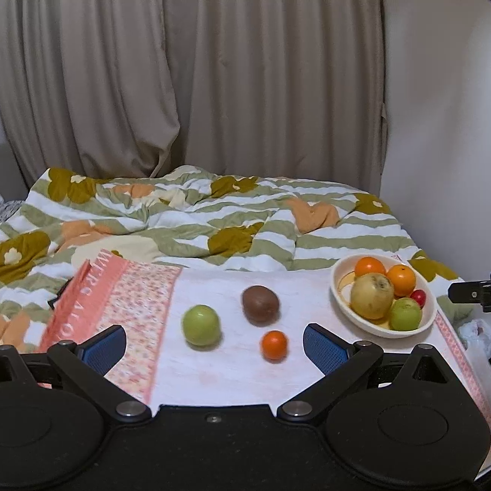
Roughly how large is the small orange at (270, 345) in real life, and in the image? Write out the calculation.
Physical size: about 3.4 cm
Edges: (260, 345), (287, 345)
Size in the image = 287 - 260 = 27 px
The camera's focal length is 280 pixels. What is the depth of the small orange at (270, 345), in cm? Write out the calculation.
Distance from the camera = focal length * physical size / size in the image = 280 * 3.4 / 27 = 35.3 cm
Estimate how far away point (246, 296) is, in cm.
40.5
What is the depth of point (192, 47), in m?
1.084
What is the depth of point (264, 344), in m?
0.343
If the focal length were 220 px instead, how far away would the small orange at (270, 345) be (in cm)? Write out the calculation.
Distance from the camera = focal length * physical size / size in the image = 220 * 3.4 / 27 = 27.7 cm
